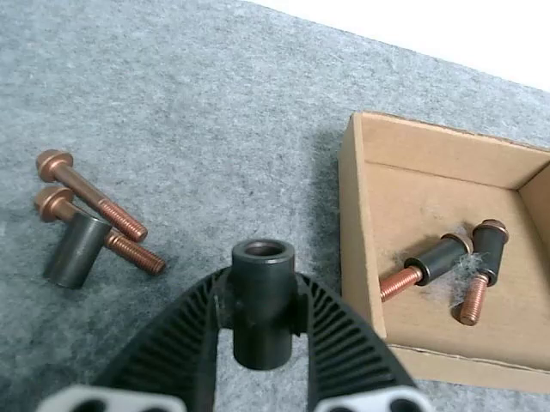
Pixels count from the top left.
[request] Is it true that the box @ x=417, y=180 is anywhere but the left half of the image?
A) no B) yes
[reply] B
[request] Say someone nudges the bolt @ x=54, y=163 straight toward the middle of the picture. Would it slide left or right?
A) right B) left
[reply] A
[request] Which way should the camera turn, left or right, for the box @ x=417, y=180 to still be visible after whatever is at the centre of the current view has left the frame?
A) left B) right
[reply] B
